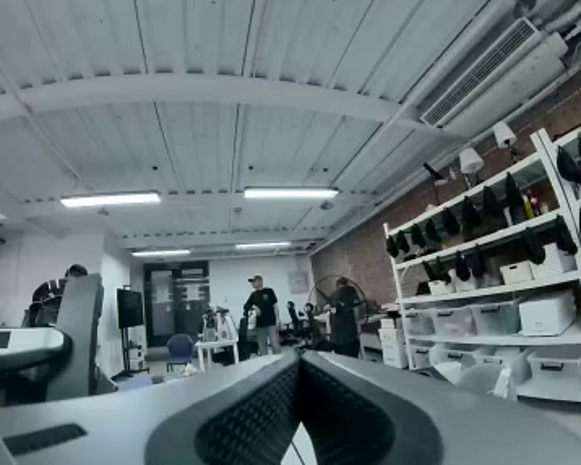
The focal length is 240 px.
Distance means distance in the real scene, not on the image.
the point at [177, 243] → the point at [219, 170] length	2.92 metres
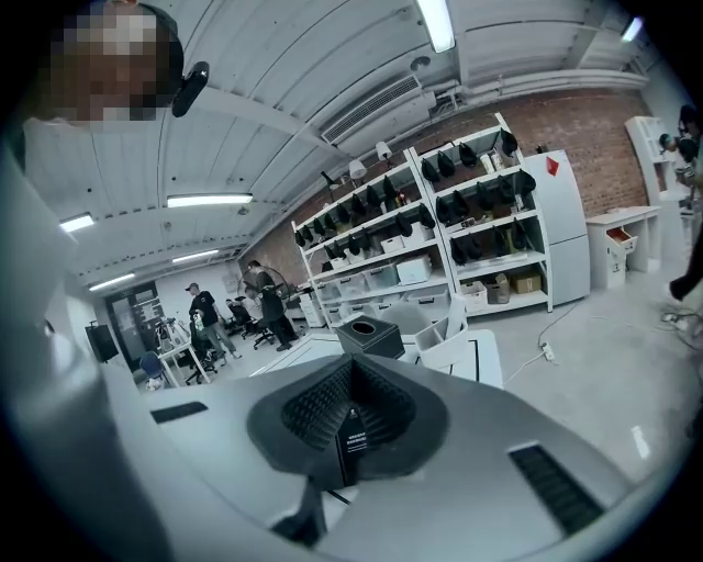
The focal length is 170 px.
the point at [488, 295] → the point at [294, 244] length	4.01 metres
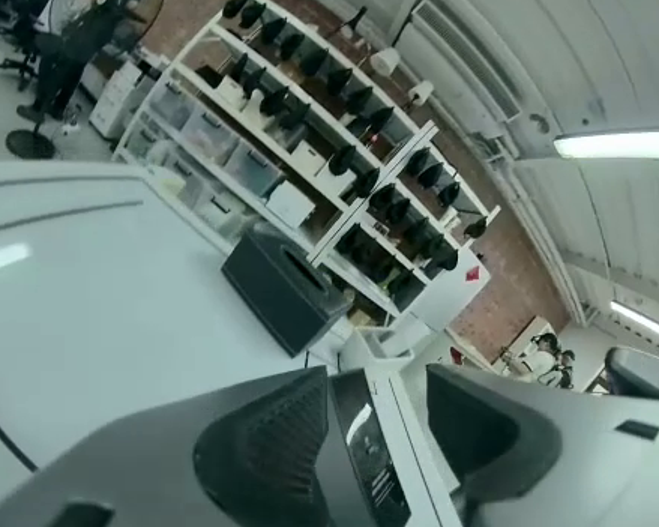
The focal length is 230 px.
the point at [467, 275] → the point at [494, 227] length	1.16 metres
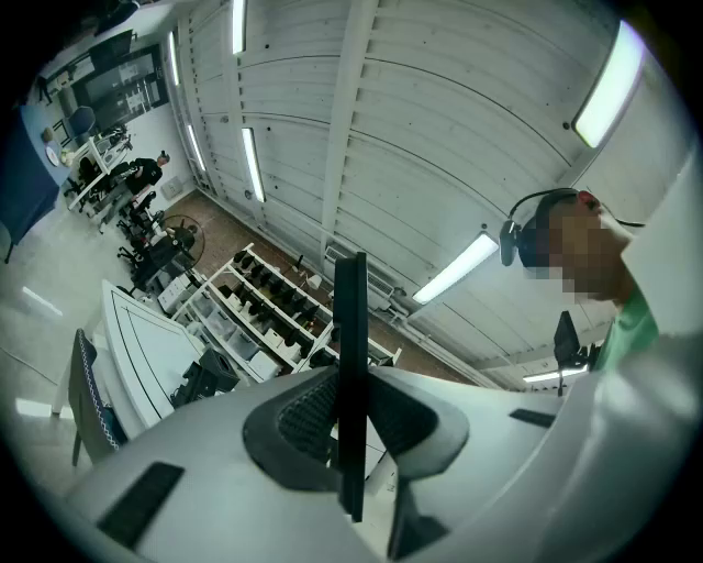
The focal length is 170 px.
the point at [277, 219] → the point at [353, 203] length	2.37 metres
